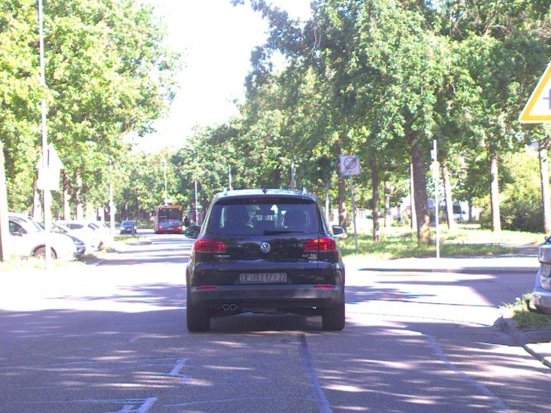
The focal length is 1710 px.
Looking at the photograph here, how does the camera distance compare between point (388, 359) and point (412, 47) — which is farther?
point (412, 47)

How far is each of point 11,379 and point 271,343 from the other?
3.51m

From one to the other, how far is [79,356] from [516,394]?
5.75 metres

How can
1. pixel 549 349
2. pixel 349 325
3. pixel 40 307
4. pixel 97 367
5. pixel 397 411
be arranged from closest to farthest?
pixel 397 411 → pixel 97 367 → pixel 549 349 → pixel 349 325 → pixel 40 307

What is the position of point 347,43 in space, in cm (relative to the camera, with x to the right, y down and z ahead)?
(212, -483, 5098)

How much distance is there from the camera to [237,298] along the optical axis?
18.8 metres

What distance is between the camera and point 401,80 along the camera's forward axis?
4770cm

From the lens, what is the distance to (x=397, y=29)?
4673 centimetres

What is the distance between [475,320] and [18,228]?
2988 cm

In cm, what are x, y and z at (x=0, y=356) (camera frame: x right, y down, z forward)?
(-295, 160, 1853)

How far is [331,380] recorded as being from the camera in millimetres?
14741

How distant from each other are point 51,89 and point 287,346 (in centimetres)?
2915

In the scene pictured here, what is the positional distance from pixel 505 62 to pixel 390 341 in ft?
94.4

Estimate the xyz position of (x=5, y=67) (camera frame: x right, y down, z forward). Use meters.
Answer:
(-7.61, -3.90, 48.78)

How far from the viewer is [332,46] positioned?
49759 millimetres

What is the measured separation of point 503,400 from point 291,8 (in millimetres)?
38880

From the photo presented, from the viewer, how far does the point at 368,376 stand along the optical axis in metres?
14.9

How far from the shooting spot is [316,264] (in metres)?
18.9

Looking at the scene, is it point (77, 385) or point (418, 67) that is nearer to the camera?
point (77, 385)

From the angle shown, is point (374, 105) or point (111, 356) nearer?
point (111, 356)

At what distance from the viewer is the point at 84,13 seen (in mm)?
49616

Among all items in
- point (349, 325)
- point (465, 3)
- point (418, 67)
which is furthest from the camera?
point (465, 3)

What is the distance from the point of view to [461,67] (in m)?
45.6
